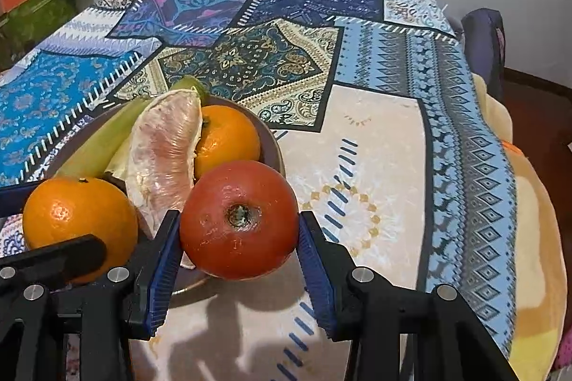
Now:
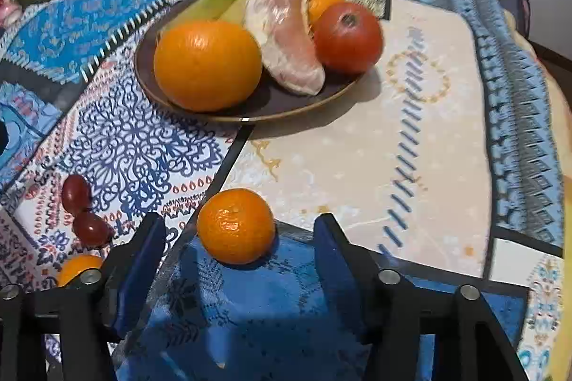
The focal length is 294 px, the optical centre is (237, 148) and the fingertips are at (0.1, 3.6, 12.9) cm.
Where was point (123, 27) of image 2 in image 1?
[47, 137]
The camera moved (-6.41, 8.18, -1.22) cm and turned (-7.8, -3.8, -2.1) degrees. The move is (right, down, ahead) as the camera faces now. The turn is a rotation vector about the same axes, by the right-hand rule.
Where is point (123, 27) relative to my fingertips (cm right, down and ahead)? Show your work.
Match in image 1: (47, 137)
Lens distortion: too large to triangulate
Depth ≈ 28.0 cm
Right of the camera ≈ -12.2 cm
Down from the camera ≈ -13.0 cm
From the fingertips = (right, down, depth) - fingertips = (-12.2, -13.0, 28.0) - (0.1, 3.6, 12.9) = (-12.3, -16.6, 15.1) cm
Between the fingers? no
